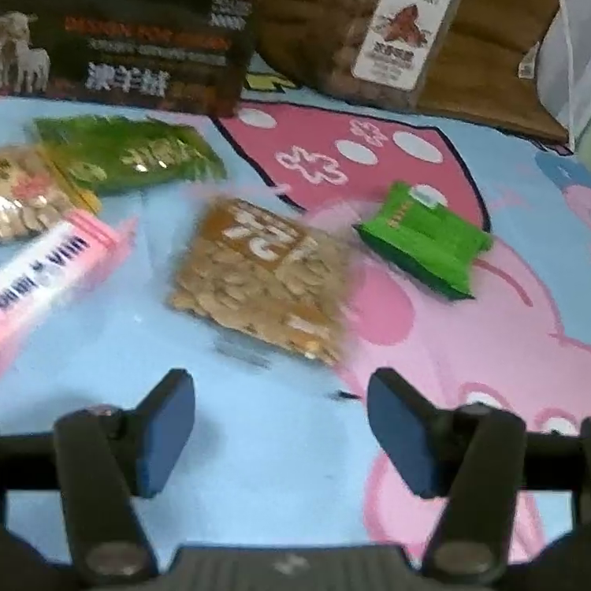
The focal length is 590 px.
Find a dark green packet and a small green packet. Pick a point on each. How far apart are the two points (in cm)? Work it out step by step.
Dark green packet: at (134, 154), depth: about 28.6 cm
Small green packet: at (425, 240), depth: about 31.2 cm
Offset across the image: about 15.8 cm
Depth offset = 31.2 - 28.6 = 2.6 cm
Straight-line distance = sqrt(offset across the image^2 + depth offset^2) = sqrt(15.8^2 + 2.6^2) = 16.0 cm
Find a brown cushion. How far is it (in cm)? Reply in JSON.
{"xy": [496, 35], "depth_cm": 63.9}
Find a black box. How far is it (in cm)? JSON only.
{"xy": [94, 35], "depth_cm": 31.0}
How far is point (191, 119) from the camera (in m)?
0.361
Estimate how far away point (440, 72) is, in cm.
60.0
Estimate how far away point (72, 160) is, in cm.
27.2
